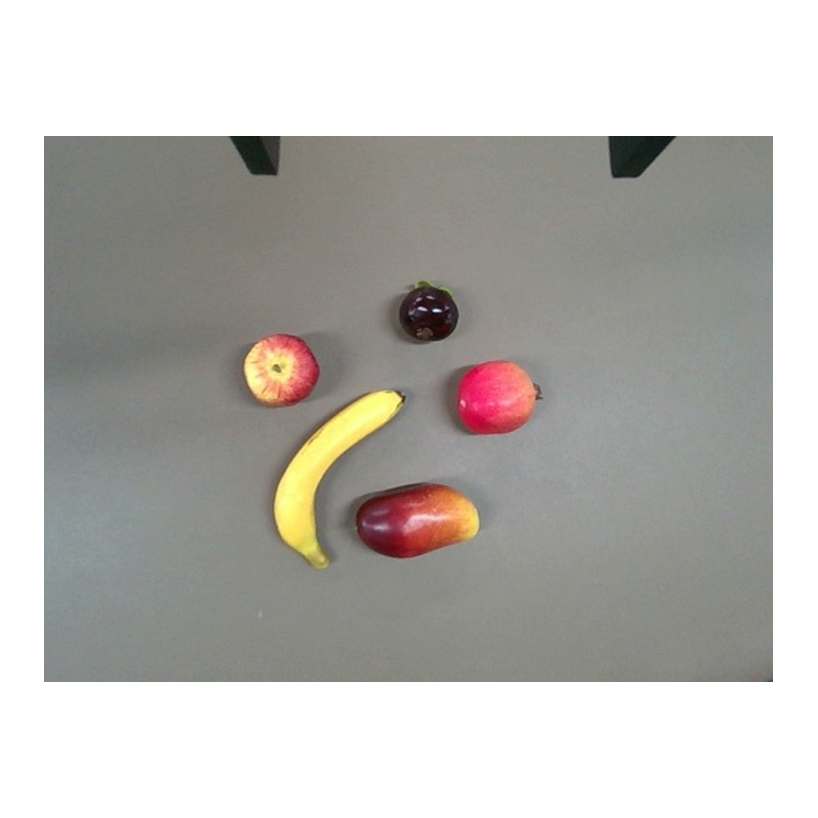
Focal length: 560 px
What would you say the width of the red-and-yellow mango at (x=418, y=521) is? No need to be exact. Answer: ~0.06m
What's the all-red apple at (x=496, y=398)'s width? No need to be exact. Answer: ~0.08m
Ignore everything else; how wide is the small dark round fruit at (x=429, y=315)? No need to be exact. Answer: ~0.06m
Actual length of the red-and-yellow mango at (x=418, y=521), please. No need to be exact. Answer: ~0.12m
